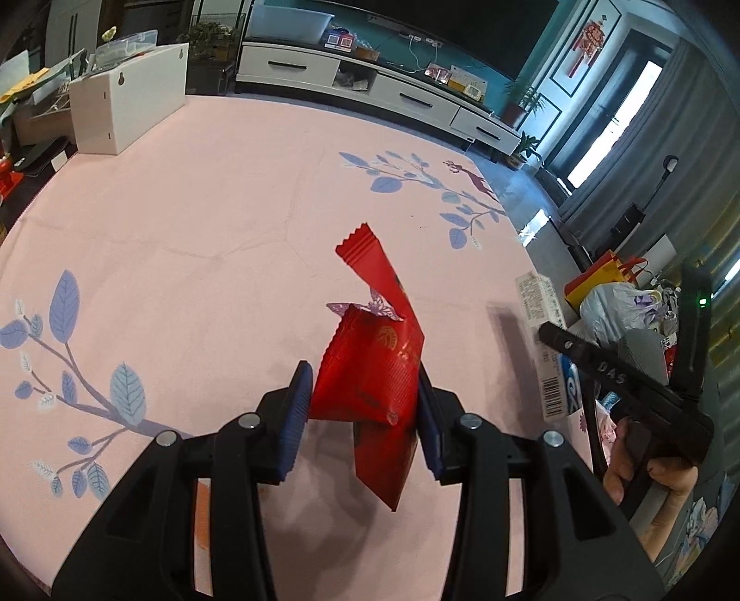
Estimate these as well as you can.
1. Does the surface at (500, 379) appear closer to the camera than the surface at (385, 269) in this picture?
No.
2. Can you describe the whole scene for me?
The view looks across a pink tablecloth decorated with blue leafy branches, with the two jaws of a black gripper holding a red packet in the foreground. On the right, a hand is by another black gripper marked DAS, next to a small box with a barcode and some bags. In the background there is a low white cabinet beneath a dark TV, along with potted plants, grey curtains and a red hanging ornament.
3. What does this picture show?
A black gripper holds a torn-looking red wrapper above a table with a pink, leaf-patterned cloth in a living room.
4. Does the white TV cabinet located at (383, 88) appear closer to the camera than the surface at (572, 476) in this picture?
No.
